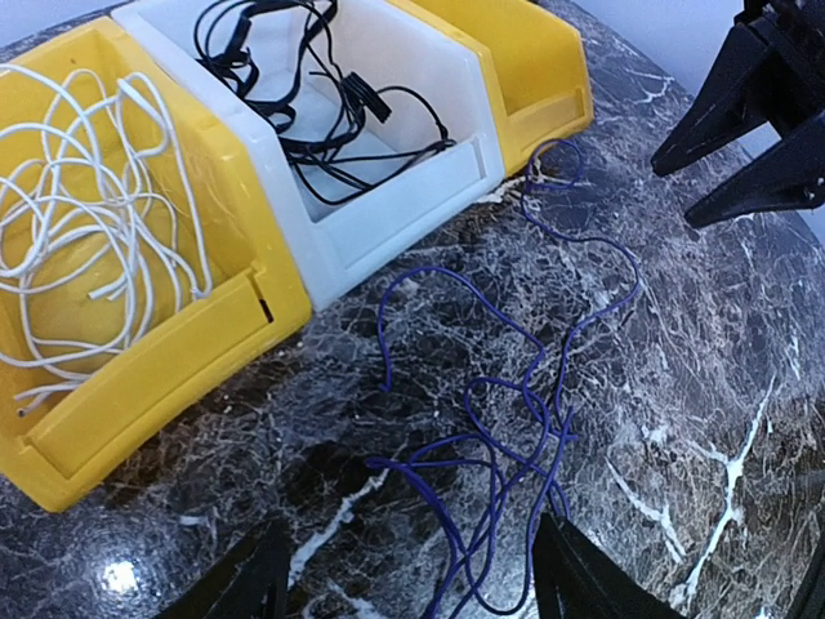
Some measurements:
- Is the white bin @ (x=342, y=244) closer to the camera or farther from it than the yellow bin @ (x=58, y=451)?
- farther
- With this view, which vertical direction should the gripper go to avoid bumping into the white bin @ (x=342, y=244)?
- down
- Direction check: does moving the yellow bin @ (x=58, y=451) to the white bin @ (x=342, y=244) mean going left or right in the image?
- right
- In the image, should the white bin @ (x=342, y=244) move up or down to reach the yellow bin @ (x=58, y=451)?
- down
